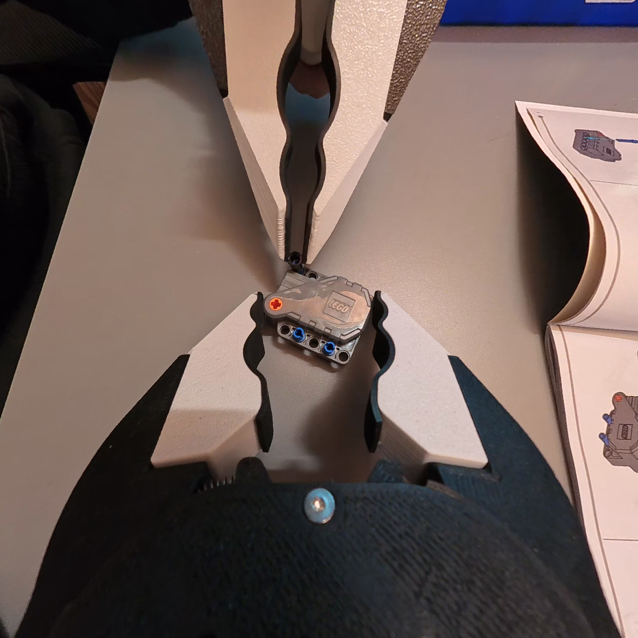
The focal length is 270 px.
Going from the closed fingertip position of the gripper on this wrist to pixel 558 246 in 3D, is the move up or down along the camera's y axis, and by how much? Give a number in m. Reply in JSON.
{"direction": "up", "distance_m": 0.031}

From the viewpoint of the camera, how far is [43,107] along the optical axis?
208 millimetres

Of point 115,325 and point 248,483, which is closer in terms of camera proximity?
point 248,483

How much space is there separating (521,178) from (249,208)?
18.4cm

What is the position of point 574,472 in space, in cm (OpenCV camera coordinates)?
(12.5, 7.5, 13.1)

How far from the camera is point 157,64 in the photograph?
0.667 ft

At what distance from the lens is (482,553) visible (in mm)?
44

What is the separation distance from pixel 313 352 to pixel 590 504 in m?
0.15

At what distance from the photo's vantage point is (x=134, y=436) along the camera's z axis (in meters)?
0.07

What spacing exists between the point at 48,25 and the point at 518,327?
1.499ft

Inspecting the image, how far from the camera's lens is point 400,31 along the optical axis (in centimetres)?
9.4

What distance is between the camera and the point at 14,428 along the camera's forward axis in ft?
0.44

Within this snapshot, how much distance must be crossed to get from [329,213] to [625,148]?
20.7 centimetres

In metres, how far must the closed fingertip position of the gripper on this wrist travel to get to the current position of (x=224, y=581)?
0.12

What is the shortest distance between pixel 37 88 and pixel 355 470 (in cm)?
44.1

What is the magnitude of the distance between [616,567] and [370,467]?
0.381 ft

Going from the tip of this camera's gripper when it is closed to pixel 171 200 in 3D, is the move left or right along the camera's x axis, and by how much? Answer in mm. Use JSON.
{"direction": "left", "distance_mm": 95}

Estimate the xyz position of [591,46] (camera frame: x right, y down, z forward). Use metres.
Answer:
(0.224, -0.224, 0.220)

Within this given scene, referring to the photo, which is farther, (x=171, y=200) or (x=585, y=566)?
(x=171, y=200)

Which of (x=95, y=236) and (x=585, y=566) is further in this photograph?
(x=95, y=236)

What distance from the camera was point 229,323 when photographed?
0.10 m

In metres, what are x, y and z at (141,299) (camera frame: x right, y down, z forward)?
(-0.101, -0.011, 0.153)

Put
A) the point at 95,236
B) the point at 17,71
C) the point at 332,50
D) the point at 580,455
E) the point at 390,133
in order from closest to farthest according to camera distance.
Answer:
the point at 332,50, the point at 580,455, the point at 95,236, the point at 390,133, the point at 17,71

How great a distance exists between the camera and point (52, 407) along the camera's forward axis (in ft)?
0.45

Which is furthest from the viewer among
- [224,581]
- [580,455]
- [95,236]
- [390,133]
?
[390,133]

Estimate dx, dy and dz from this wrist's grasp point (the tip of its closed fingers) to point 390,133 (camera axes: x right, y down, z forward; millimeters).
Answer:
(51, -118, 38)

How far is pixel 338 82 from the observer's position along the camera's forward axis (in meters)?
0.10
